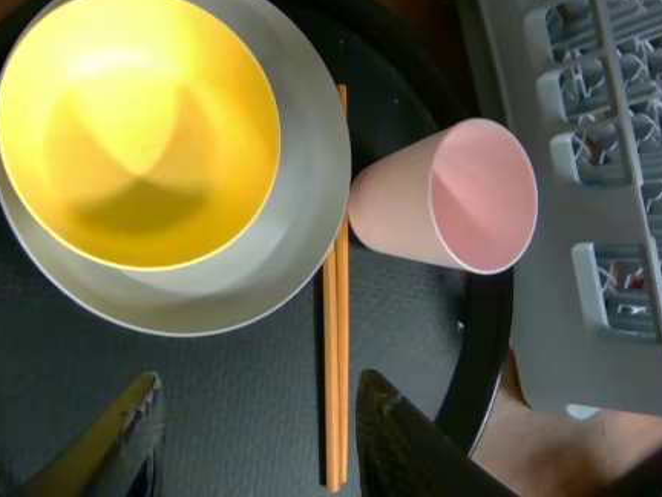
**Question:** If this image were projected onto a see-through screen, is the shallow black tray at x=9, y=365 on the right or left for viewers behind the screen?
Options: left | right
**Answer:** right

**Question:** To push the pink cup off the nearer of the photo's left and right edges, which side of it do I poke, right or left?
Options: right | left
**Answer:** left

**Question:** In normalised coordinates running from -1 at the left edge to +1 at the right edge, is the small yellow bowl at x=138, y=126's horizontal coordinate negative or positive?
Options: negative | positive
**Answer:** negative

